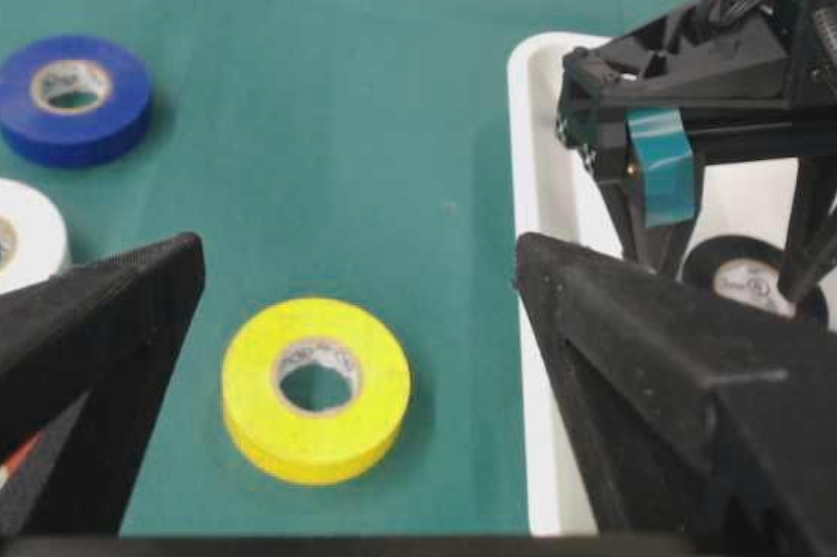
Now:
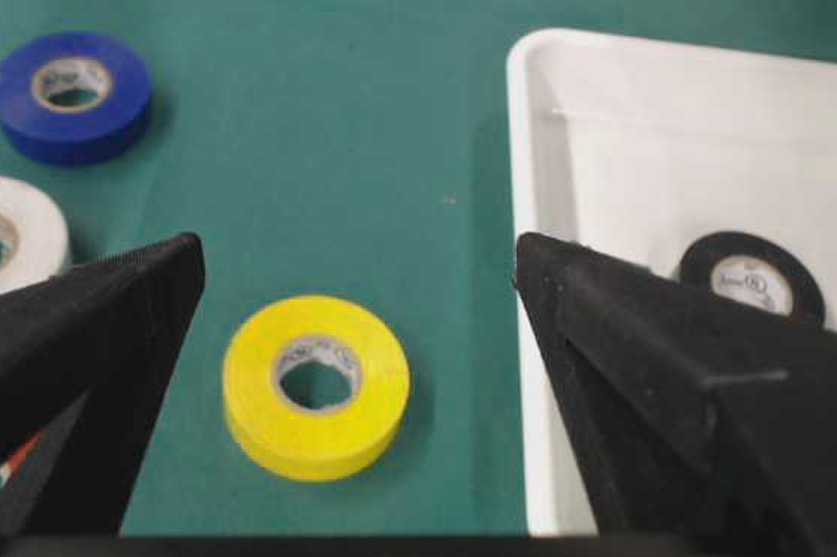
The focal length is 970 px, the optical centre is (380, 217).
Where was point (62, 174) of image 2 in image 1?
[61, 175]
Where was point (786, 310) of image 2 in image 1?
[789, 312]
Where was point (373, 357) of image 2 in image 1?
[374, 358]
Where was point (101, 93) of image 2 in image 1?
[100, 96]
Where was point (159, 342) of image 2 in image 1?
on the gripper
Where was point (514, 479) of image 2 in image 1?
[515, 482]
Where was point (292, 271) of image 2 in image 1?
[292, 273]
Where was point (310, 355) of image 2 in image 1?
[311, 357]
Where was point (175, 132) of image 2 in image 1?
[175, 134]
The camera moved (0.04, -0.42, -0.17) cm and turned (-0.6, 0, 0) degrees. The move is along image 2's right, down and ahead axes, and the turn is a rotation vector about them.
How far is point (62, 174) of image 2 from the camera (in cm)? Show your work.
In image 1: (61, 175)
Lens distortion: small
Without the rotation = (61, 175) rotated by (0.6, 0, 0) degrees = (61, 165)
Parallax in y = 165 - 174 = -9 px, too small to triangulate
Depth by eye ≈ 44.7 cm
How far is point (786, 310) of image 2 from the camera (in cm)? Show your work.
In image 1: (789, 312)
Lens distortion: small
Without the rotation = (789, 312) rotated by (0.6, 0, 0) degrees = (789, 302)
Parallax in y = 302 - 310 = -8 px, too small to triangulate
Depth by eye ≈ 42.8 cm
